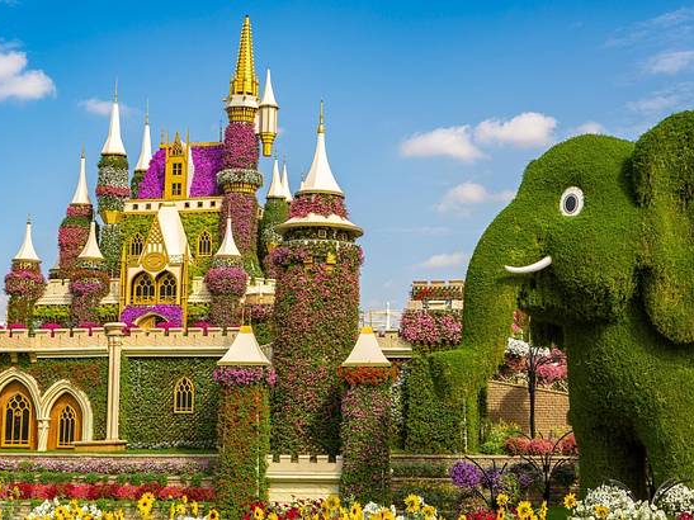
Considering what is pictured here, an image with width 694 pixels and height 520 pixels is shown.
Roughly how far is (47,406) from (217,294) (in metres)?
10.4

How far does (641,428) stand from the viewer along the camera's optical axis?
1134 cm

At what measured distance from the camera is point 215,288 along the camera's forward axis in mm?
35558

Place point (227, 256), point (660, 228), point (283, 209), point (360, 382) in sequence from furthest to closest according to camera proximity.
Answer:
1. point (283, 209)
2. point (227, 256)
3. point (360, 382)
4. point (660, 228)

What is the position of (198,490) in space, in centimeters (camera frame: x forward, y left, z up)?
(2040, 295, -458)

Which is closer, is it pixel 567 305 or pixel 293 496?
pixel 567 305

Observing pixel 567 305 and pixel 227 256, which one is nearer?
pixel 567 305

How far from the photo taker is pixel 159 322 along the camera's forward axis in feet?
121

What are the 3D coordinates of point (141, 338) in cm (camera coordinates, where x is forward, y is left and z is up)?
(2584, 516, -196)

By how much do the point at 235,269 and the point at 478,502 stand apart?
18469 mm

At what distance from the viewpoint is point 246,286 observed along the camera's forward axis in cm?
3658

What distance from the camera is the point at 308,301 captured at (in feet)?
72.3

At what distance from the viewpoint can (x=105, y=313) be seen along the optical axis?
122 feet

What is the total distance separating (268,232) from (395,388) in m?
19.1

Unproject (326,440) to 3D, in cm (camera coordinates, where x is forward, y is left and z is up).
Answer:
(2157, 43, -382)

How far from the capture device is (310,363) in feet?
71.6

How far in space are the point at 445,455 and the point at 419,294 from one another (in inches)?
213

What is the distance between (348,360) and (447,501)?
3349 millimetres

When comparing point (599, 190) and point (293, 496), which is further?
point (293, 496)

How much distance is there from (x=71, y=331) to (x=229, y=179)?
1422cm

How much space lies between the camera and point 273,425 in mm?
21831

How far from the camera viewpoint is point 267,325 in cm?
2973

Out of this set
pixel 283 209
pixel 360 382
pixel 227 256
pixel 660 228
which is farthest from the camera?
pixel 283 209
